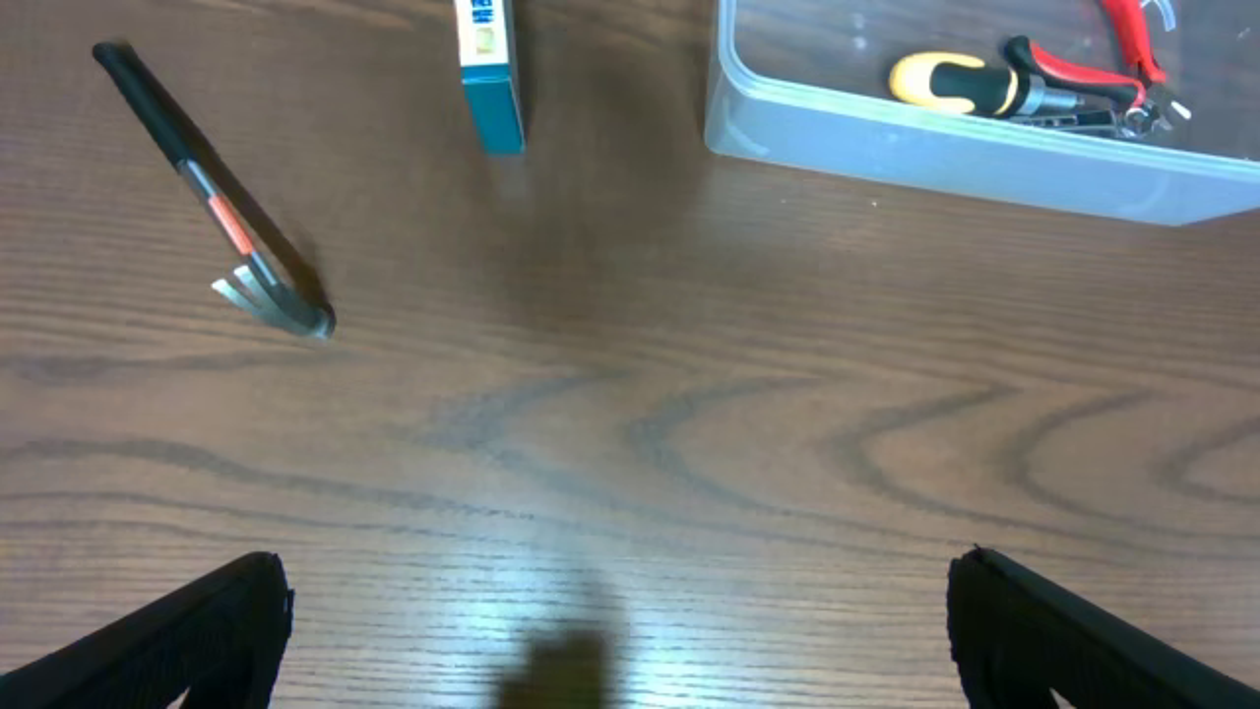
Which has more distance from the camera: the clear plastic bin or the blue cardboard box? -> The clear plastic bin.
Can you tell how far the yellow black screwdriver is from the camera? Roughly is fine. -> 34 cm.
